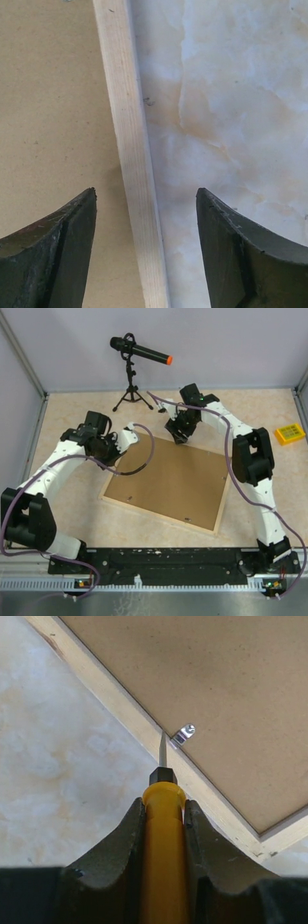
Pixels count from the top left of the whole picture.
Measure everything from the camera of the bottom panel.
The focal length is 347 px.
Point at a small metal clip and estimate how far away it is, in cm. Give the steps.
Pixel: (185, 734)
Edge pixels: (173, 744), (193, 725)
Size in pixels = √((193 − 173)² + (744 − 725)²) = 28 px
Real size ≈ 2.0 cm
Distance = focal length × real size / size in pixels = 347 × 2.0 / 28 = 24.8 cm
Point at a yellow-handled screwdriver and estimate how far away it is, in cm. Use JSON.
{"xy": [164, 851], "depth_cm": 10.4}
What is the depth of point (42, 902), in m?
0.037
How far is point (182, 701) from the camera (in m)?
0.239
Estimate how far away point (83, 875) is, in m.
0.074
